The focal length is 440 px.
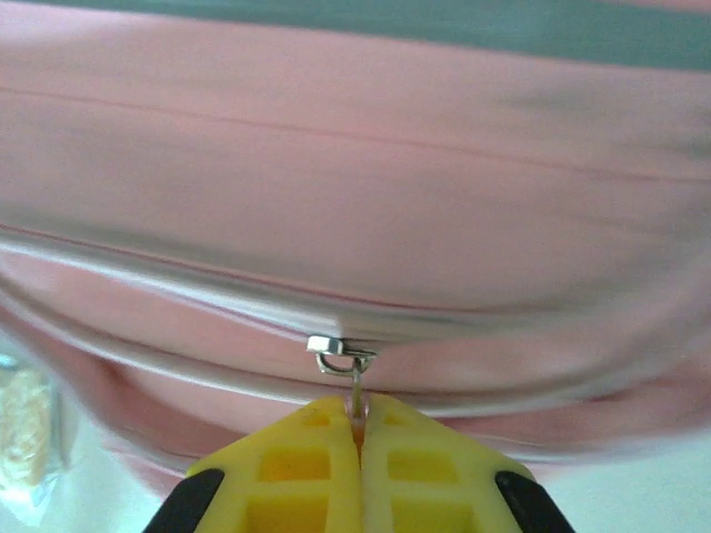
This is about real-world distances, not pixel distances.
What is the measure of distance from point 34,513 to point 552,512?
325 millimetres

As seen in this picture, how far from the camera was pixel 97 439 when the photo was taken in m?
0.24

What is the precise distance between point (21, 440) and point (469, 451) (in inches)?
11.09

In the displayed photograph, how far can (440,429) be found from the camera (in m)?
0.08

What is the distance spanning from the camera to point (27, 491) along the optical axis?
254mm

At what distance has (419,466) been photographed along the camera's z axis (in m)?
0.07

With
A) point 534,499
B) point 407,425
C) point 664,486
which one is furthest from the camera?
point 664,486

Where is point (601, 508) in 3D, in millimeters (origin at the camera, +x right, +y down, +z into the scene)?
(109, 106, 190)

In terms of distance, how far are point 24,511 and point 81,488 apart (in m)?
0.05

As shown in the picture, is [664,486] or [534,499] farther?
[664,486]

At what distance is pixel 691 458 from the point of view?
178 mm

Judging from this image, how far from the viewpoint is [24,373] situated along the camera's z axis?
24.5 cm

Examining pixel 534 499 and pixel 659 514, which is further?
pixel 659 514

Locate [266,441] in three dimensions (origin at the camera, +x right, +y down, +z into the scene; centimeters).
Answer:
(-1.5, 2.9, 7.3)

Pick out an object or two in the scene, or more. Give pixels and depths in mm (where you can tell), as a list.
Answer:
- closed zip (339, 350)
- snack bag (22, 428): 246 mm

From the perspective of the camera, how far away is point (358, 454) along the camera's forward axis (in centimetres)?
6.9

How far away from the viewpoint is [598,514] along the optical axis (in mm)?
190

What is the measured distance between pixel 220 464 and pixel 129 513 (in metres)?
0.24
